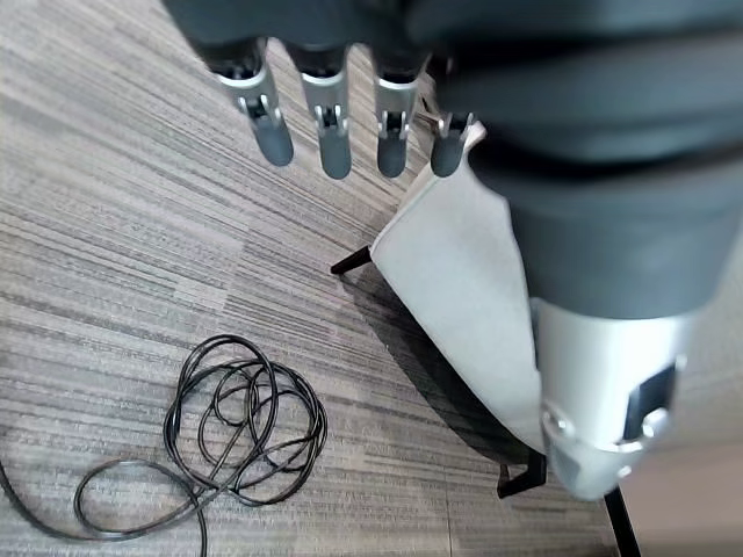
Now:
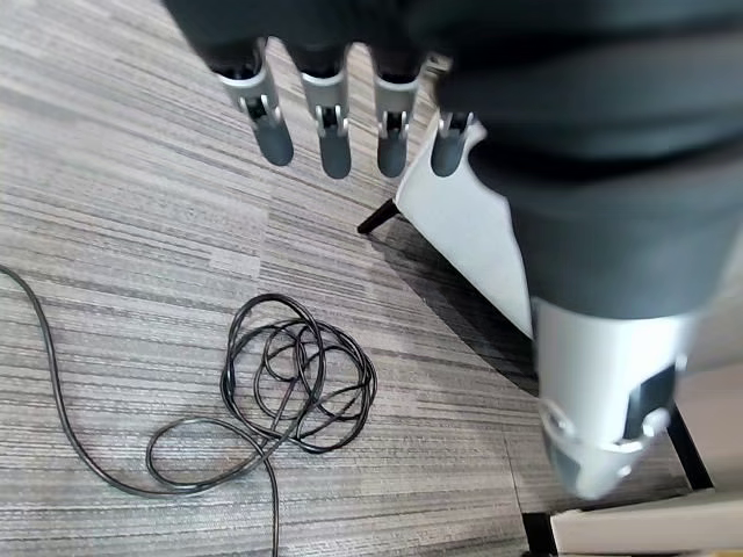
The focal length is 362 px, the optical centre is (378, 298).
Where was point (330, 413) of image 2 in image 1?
[274, 463]
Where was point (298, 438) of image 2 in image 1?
[237, 488]
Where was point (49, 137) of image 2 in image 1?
[28, 145]
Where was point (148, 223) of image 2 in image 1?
[116, 245]
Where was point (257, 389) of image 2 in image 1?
[201, 432]
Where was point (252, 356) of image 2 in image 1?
[202, 396]
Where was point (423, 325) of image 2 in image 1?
[382, 373]
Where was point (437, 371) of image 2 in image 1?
[389, 423]
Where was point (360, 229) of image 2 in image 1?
[333, 269]
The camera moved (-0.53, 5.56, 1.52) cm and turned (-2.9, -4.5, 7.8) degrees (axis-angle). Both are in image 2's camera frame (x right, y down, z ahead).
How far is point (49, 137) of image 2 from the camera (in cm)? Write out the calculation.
In image 1: (28, 145)
Lens distortion: small
Without the rotation = (28, 145) rotated by (2.9, 4.5, -7.8) degrees = (56, 180)
Parallax in y = 180 − 137 = 43 px
Pixels from centre = 180 − 298 = -118 px
Depth = (focal length × move down − pixels from centre × move ahead) / parallax = (362 × 5.56 − (-118) × 1.52) / 43 = (2012.72 − (-179.36)) / 43 = 2192.08 / 43 = 51.0 cm
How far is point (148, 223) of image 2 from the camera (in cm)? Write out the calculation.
In image 1: (116, 245)
Lens distortion: small
Without the rotation = (116, 245) rotated by (2.9, 4.5, -7.8) degrees = (150, 262)
Parallax in y = 262 − 223 = 39 px
Pixels from centre = 262 − 298 = -36 px
Depth = (focal length × move down − pixels from centre × move ahead) / parallax = (362 × 5.56 − (-36) × 1.52) / 39 = (2012.72 − (-54.72)) / 39 = 2067.44 / 39 = 53.0 cm
